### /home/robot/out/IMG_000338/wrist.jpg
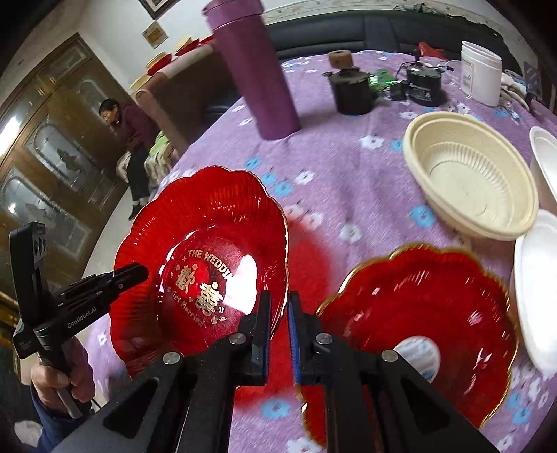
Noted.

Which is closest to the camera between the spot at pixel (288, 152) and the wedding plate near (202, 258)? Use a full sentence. Between the spot at pixel (288, 152) and the wedding plate near (202, 258), the one more in the foreground is the wedding plate near (202, 258).
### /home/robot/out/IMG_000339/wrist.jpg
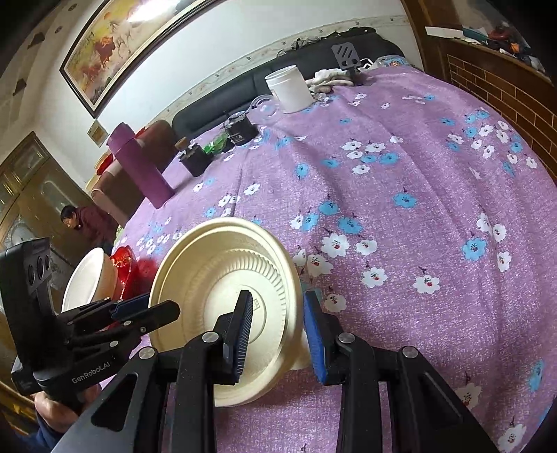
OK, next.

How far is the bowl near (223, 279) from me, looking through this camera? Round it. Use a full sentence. The distance from the camera to the bowl near (223, 279) is 0.19 meters.
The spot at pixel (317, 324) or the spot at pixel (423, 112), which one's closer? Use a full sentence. Of the spot at pixel (423, 112) and the spot at pixel (317, 324), the shallower in depth is the spot at pixel (317, 324).
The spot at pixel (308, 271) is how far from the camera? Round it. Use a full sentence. The distance from the camera to the spot at pixel (308, 271) is 0.18 meters.
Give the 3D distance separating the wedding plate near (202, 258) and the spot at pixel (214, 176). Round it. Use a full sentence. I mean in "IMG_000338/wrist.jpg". From the wedding plate near (202, 258) to the spot at pixel (214, 176) it is 0.07 meters.
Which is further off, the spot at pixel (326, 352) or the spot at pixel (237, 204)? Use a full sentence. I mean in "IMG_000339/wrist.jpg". For the spot at pixel (326, 352) versus the spot at pixel (237, 204), the deeper object is the spot at pixel (237, 204).
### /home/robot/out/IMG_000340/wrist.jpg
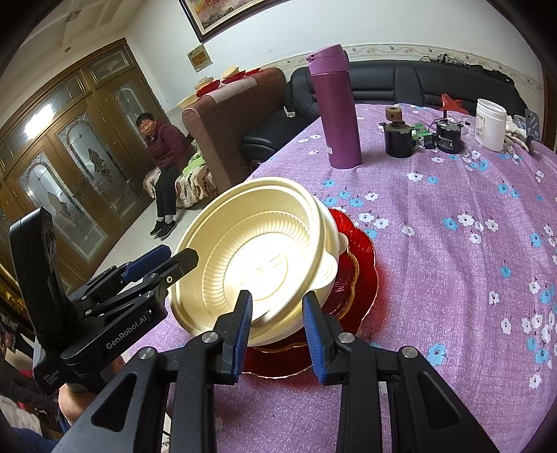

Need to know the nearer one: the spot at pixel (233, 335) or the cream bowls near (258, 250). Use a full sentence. Looking at the spot at pixel (233, 335) and the cream bowls near (258, 250), what sits nearer the lens is the spot at pixel (233, 335).
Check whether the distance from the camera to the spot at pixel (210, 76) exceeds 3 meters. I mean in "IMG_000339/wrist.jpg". no
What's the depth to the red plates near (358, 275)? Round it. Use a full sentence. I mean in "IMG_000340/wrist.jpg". The red plates near (358, 275) are at a depth of 0.19 meters.
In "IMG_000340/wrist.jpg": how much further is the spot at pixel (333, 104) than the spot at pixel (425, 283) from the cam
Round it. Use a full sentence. The distance from the camera to the spot at pixel (333, 104) minus the distance to the spot at pixel (425, 283) comes out to 0.10 meters.
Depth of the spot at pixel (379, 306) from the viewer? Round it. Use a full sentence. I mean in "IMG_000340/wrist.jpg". In camera coordinates, the spot at pixel (379, 306) has a depth of 0.18 meters.
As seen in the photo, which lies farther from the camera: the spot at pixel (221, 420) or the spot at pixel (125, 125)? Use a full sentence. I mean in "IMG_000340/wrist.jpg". Seen from the camera, of the spot at pixel (221, 420) and the spot at pixel (125, 125) the further one is the spot at pixel (125, 125).
